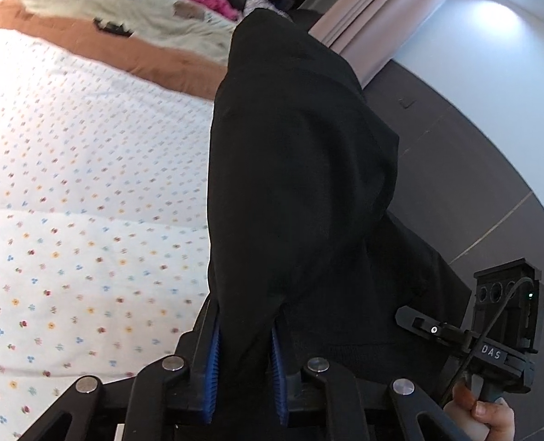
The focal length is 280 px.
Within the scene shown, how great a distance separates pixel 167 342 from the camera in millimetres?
261

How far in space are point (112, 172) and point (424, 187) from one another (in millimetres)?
1499

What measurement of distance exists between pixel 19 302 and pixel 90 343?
0.09 m

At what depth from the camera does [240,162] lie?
10.0 centimetres

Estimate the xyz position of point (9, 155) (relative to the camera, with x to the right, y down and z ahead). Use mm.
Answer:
(-365, -103, 265)

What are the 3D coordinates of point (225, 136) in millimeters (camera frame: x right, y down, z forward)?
(-17, -32, 104)

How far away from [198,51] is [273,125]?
2.954ft

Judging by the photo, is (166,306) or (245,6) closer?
(166,306)

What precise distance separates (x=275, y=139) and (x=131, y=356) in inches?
9.79

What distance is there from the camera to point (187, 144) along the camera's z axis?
1.821 ft

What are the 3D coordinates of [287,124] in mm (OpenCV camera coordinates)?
(6, -37, 106)

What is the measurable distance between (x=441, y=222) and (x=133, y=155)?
1413mm

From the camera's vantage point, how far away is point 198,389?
2.41 inches

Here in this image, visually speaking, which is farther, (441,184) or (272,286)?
(441,184)

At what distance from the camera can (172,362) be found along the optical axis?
0.224 feet

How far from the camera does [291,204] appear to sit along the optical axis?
10.1cm

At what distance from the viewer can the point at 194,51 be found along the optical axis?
0.78m

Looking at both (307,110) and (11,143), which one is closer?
(307,110)

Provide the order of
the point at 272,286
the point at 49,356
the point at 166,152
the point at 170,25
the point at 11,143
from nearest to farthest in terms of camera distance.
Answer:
the point at 272,286 < the point at 49,356 < the point at 11,143 < the point at 166,152 < the point at 170,25

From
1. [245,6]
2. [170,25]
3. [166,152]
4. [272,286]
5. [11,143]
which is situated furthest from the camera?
[245,6]

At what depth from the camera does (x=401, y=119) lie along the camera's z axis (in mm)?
1565

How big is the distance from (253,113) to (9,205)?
1.075 feet

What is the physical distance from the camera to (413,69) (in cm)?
150.1
